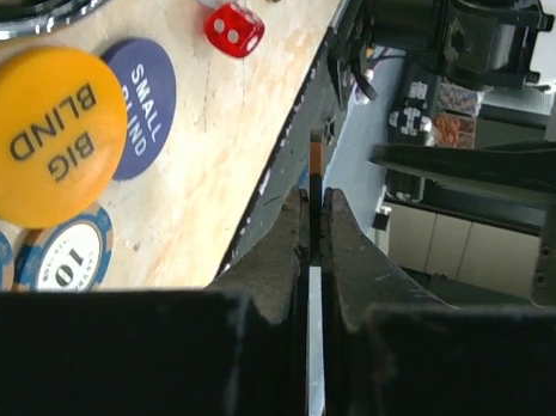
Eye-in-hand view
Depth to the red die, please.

8.1 in.

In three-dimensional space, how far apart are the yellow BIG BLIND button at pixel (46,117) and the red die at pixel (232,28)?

3.6 in.

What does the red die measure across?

0.9 in.

